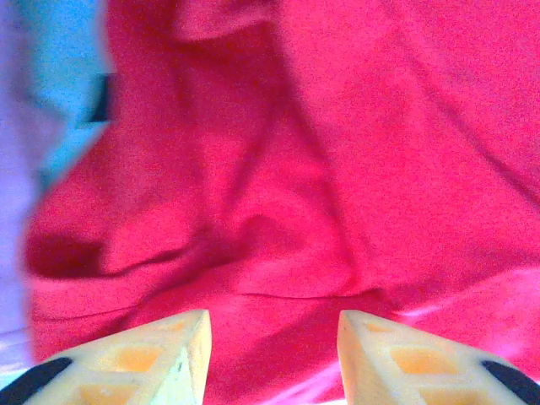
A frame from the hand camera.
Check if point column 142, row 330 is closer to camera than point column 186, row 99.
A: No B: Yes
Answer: B
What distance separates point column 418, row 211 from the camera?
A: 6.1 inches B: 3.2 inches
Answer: A
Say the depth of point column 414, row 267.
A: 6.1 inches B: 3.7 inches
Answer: A
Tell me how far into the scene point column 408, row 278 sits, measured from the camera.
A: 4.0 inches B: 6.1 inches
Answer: B
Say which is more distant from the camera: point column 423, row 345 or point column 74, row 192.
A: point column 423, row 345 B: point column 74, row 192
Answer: B
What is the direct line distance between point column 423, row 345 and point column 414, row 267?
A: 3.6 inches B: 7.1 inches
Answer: A
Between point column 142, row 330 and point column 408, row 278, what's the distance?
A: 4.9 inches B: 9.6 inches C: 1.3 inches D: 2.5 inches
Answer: A
